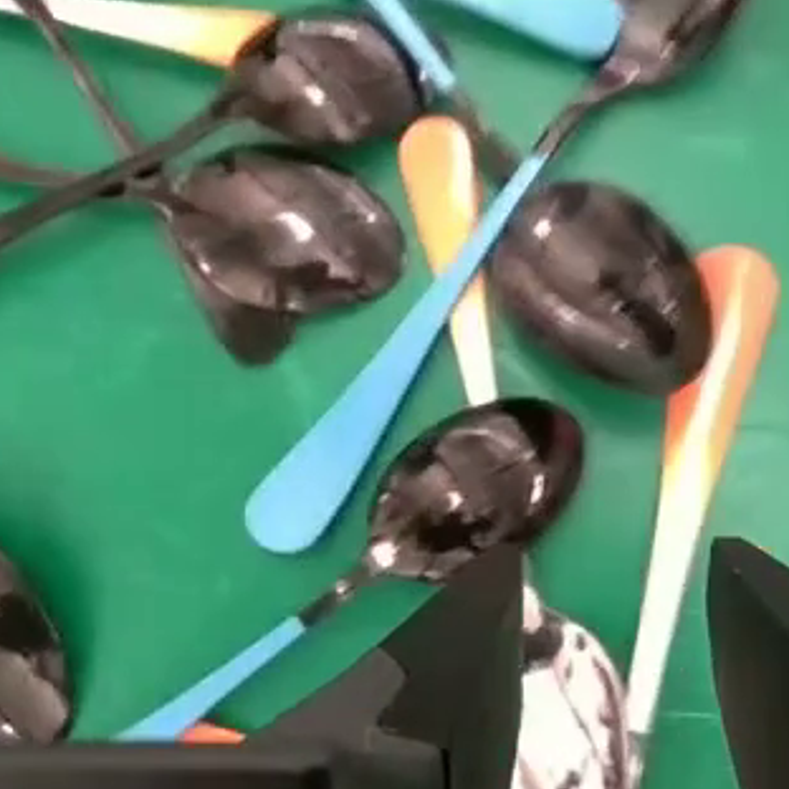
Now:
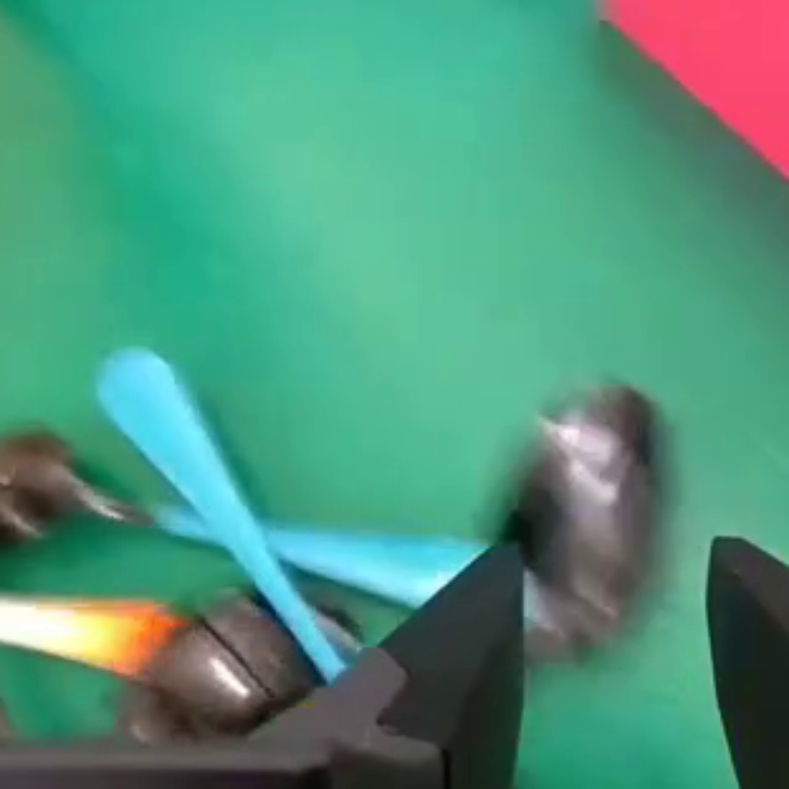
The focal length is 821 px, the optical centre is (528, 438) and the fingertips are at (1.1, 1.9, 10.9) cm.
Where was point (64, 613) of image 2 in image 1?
[169, 10]
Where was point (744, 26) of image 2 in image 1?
out of view
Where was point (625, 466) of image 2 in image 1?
out of view
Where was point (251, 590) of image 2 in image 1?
[364, 10]
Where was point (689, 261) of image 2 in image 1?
out of view
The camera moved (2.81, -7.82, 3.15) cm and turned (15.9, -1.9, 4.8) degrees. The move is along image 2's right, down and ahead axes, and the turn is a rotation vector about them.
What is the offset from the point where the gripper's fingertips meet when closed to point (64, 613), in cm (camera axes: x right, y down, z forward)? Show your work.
Match in image 1: (169, 10)
Lens distortion: small
Corrected for the turn = (169, 10) rotated by (-15.9, 1.9, -4.8) degrees = (210, 299)
Shift in y = 299 − 613 = -314 px
Pixels from centre = 299 − 438 = -139 px
Depth = (focal length × move down − pixels from centre × move ahead) ÷ shift = (821 × (-7.82) − (-139) × 3.15) ÷ (-314) = (-6420.22 − (-437.85)) ÷ (-314) = -5982.37 ÷ (-314) = 19.1 cm
Right of the camera ≈ -11.0 cm
Down from the camera ≈ 4.1 cm
From the fingertips = (right, down, depth) − fingertips = (-11.0, 4.1, 19.1) − (1.1, 1.9, 10.9) = (-12.1, 2.2, 8.2) cm
Would closing now pinch that exact spot? no
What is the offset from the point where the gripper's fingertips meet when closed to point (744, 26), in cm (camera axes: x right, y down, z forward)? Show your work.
Match in image 1: out of view, so can't triangulate
Depth ≈ 22.0 cm
Right of the camera = (x − centre x) × depth ÷ focal length = (744 − 528) × 22.0 ÷ 821 = 5.8 cm
Down from the camera = (y − centre y) × depth ÷ focal length = (26 − 438) × 22.0 ÷ 821 = -11.0 cm
From the fingertips = (right, down, depth) − fingertips = (5.8, -11.0, 22.0) − (1.1, 1.9, 10.9) = (4.7, -12.9, 11.1) cm
Would closing now pinch that exact spot? no
